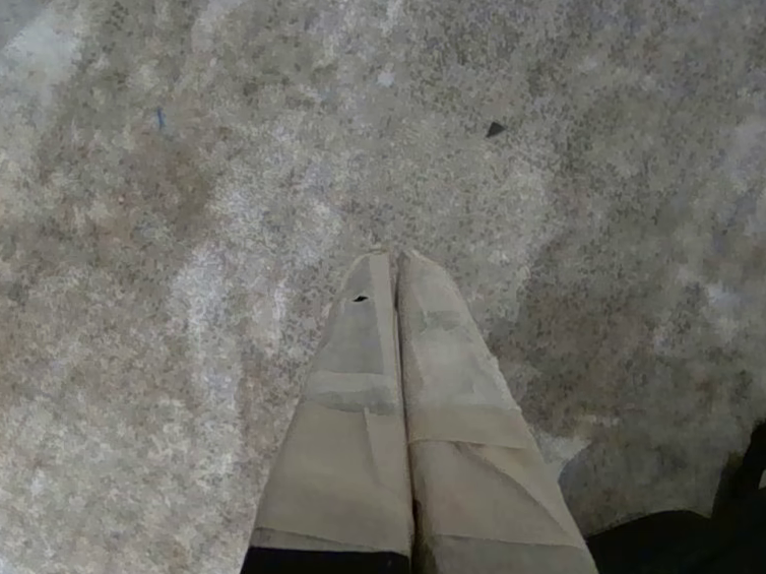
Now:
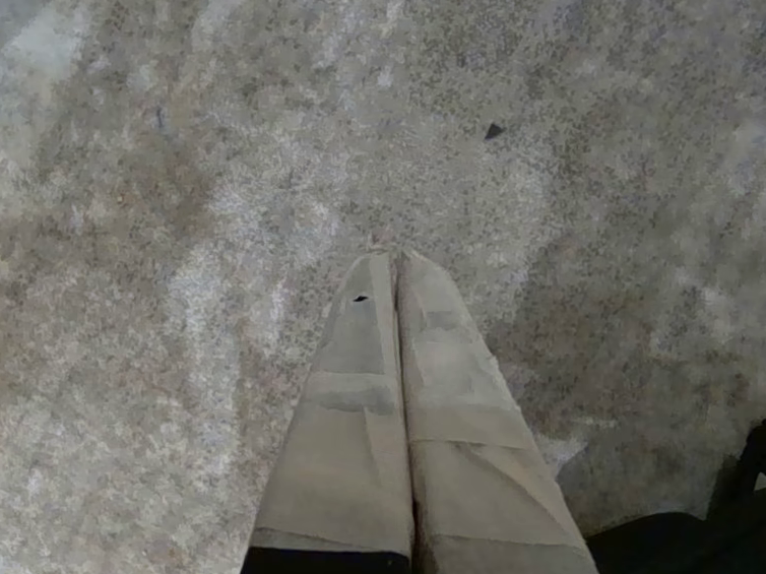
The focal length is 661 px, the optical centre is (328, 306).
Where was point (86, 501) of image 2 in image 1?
[90, 501]
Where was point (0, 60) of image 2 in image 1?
[1, 61]
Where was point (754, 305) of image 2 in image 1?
[758, 301]
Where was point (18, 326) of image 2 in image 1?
[20, 327]
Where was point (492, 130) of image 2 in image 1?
[493, 128]
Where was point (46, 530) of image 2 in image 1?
[49, 531]
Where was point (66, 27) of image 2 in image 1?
[66, 28]
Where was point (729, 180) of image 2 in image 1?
[732, 176]
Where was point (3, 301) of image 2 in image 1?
[5, 302]
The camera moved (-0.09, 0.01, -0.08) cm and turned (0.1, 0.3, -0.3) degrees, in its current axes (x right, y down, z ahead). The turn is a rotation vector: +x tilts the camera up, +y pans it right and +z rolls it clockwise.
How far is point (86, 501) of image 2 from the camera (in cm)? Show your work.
Match in image 1: (90, 501)
Lens distortion: small
Without the rotation = (90, 501) rotated by (-0.1, -0.3, 0.3) degrees = (85, 501)
Disparity in x = 85 - 86 = -1 px, too small to triangulate
Depth by eye: about 56.4 cm
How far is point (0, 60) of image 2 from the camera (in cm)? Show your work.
Match in image 1: (1, 61)
Lens distortion: small
Without the rotation = (1, 61) rotated by (-0.1, -0.3, 0.3) degrees = (-2, 60)
Disparity in x = -2 - 0 = -2 px, too small to triangulate
Depth by eye: about 50.5 cm
